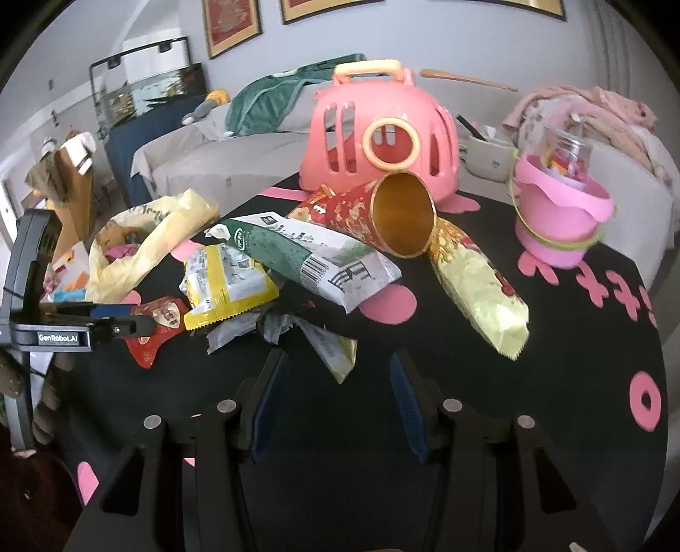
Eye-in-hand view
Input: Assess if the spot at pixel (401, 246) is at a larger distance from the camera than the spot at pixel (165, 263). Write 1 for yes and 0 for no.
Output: 0
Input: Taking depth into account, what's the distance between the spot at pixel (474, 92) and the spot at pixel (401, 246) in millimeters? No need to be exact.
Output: The actual distance between the spot at pixel (474, 92) and the spot at pixel (401, 246) is close to 1044 millimeters.
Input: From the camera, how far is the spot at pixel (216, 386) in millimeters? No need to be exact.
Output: The estimated depth of the spot at pixel (216, 386) from the camera is 160 millimeters.
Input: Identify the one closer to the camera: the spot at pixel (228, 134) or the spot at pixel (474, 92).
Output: Measured from the camera, the closer of the spot at pixel (228, 134) and the spot at pixel (474, 92) is the spot at pixel (474, 92).
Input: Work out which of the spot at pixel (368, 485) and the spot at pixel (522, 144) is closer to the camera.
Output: Out of the spot at pixel (368, 485) and the spot at pixel (522, 144), closest to the camera is the spot at pixel (368, 485).
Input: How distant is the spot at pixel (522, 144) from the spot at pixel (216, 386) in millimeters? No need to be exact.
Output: Measured point to point, the spot at pixel (216, 386) and the spot at pixel (522, 144) are 725 millimeters apart.
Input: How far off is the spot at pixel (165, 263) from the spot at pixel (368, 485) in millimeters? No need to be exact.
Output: The distance from the spot at pixel (368, 485) to the spot at pixel (165, 263) is 320 millimeters.
